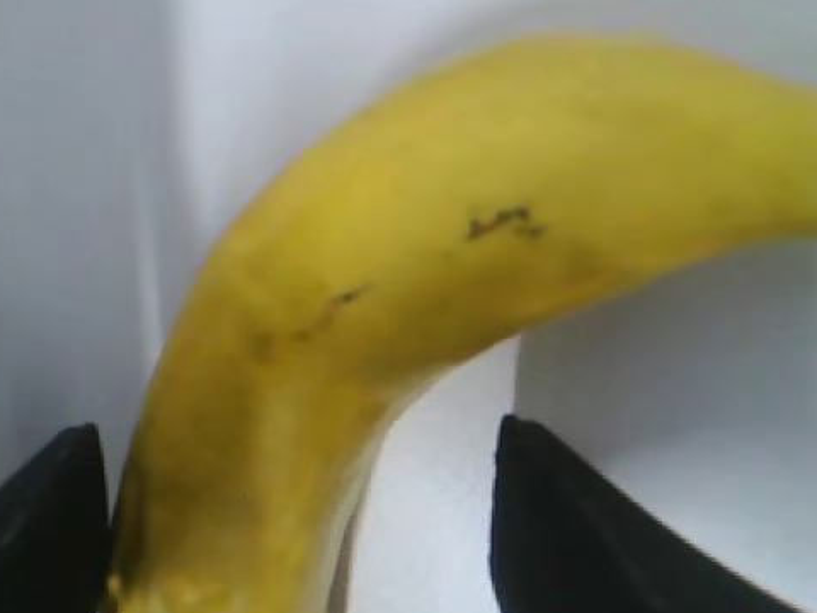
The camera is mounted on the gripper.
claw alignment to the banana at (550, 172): 1.1 in right, 1.9 in up
